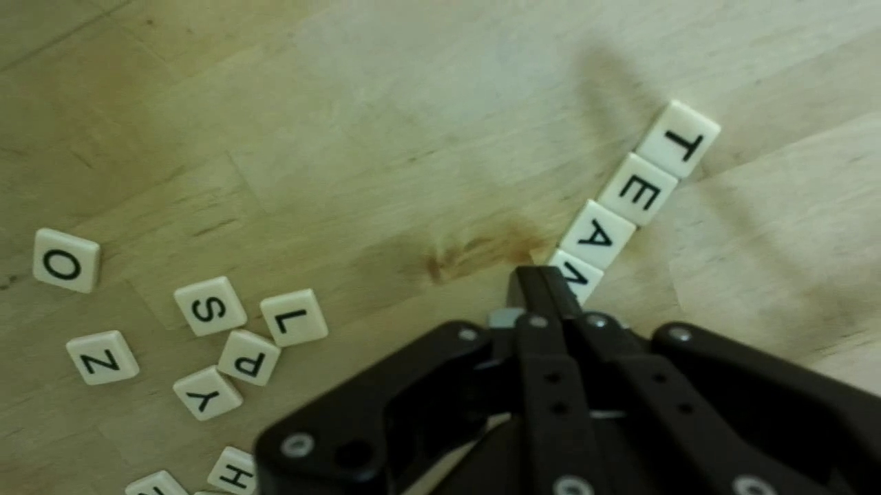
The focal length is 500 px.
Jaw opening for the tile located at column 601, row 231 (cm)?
1.9 cm
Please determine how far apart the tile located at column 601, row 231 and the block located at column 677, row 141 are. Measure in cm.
3.6 cm
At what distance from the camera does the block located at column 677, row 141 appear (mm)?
157 mm
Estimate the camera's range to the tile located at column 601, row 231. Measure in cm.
16.7 cm
